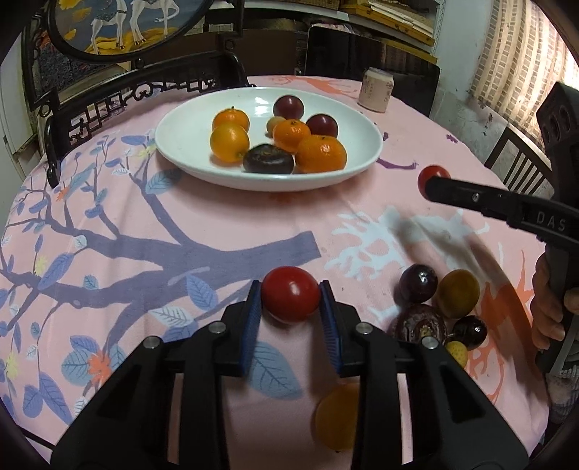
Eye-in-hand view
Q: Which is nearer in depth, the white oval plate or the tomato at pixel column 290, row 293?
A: the tomato
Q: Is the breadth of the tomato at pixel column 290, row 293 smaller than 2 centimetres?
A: no
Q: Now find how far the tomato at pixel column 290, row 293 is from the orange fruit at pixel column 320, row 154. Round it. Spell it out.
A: twelve centimetres
